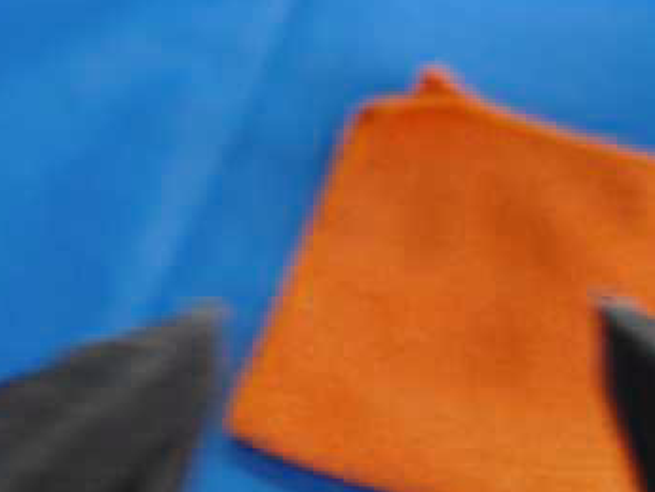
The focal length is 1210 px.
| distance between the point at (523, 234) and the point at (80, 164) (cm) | 14.4 |
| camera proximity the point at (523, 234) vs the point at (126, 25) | point at (523, 234) |
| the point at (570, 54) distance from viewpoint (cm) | 43.2 |
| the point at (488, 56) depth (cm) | 43.0 |
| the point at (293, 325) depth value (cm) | 35.5 |
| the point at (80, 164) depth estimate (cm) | 39.5 |
